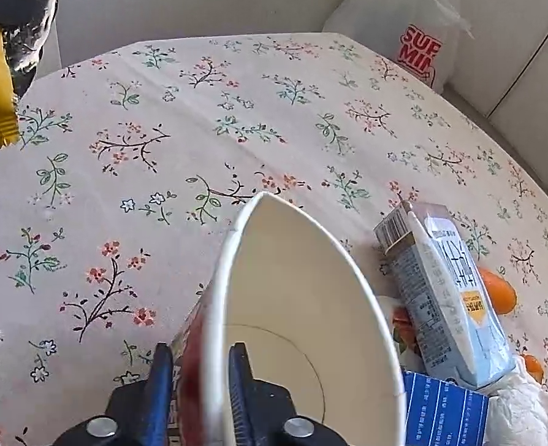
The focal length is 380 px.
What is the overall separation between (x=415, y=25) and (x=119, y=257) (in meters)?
0.72

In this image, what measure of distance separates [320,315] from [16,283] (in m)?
0.16

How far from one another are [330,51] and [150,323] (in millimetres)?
355

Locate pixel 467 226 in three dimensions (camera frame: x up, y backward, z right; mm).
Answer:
(1, -302, 171)

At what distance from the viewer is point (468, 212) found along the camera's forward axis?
1.037ft

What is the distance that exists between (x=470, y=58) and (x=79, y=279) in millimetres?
943

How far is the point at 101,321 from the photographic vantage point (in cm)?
17.8

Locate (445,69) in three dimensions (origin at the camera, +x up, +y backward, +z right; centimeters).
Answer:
(35.2, -75.3, 40.3)

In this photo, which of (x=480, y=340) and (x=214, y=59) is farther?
(x=214, y=59)

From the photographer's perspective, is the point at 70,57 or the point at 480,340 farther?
the point at 70,57

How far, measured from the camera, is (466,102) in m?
0.85

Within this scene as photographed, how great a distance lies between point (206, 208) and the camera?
0.771ft

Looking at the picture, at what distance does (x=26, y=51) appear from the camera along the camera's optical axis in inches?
4.03

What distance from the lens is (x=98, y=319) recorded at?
0.18 metres

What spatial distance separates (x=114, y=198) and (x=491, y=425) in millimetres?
275

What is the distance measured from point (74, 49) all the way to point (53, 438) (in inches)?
17.34

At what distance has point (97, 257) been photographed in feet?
0.64

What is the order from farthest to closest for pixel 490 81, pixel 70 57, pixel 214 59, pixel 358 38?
pixel 490 81, pixel 358 38, pixel 70 57, pixel 214 59

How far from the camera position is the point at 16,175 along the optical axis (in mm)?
208

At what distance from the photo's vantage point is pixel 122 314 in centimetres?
18.4

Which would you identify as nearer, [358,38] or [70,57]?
[70,57]

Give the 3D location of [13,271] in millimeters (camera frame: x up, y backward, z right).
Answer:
(-25, -175, -145)

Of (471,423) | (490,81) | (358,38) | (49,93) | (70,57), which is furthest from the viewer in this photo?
(490,81)
